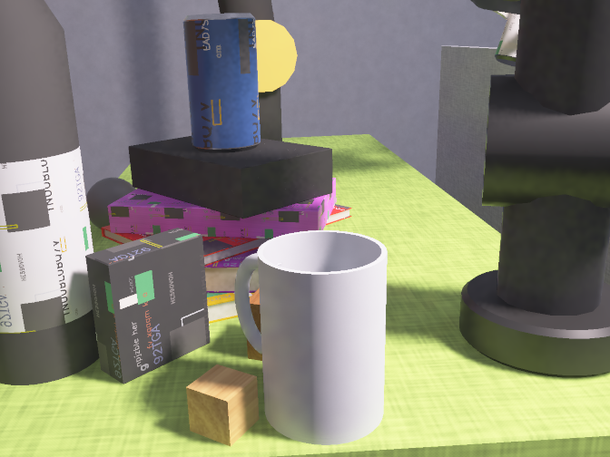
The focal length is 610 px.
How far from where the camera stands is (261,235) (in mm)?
543

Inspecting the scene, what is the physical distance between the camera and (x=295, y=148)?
1.886ft

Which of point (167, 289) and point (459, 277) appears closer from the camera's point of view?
point (167, 289)

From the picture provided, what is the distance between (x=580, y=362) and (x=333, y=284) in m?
0.195

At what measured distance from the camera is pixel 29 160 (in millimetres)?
371

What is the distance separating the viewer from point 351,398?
0.343 metres

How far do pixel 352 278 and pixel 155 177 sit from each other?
0.327 meters

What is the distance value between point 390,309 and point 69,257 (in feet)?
0.860

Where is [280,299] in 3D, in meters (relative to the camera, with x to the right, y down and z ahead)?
(-0.014, 0.039, 0.330)

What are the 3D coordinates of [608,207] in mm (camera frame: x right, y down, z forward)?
(195, -14, 404)

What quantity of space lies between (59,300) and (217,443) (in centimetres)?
14.8

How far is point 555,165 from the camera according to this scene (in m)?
0.387

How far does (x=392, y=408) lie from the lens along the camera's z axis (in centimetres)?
38.2

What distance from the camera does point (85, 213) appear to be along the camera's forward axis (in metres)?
0.421

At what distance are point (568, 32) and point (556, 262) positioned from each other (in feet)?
0.480

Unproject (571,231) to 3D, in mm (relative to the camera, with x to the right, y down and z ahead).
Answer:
(173, 2, 407)

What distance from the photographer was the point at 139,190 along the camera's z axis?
0.611 metres

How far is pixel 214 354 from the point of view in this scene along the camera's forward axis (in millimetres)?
448

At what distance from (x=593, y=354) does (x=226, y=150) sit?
337 millimetres
